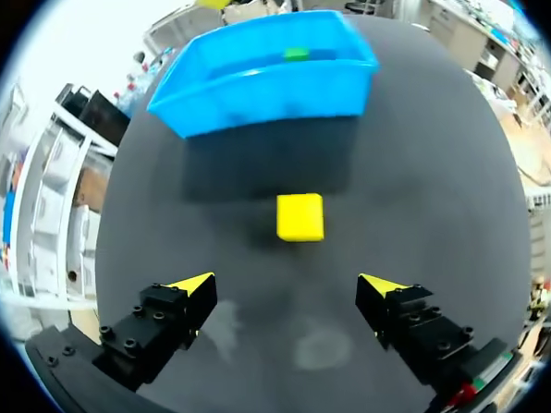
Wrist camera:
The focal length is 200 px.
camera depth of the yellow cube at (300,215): 135 millimeters.
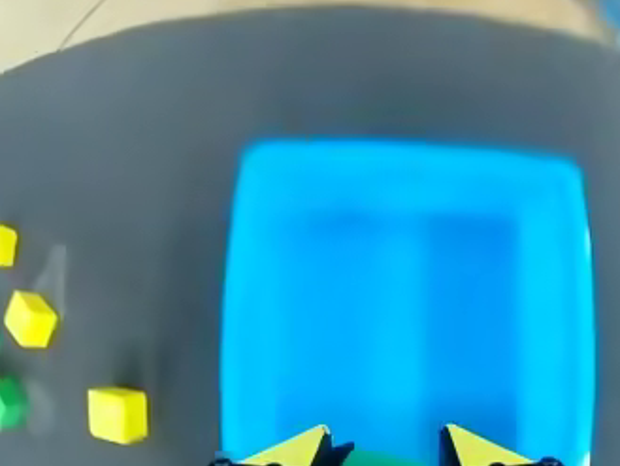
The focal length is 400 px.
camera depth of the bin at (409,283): 230 millimeters.
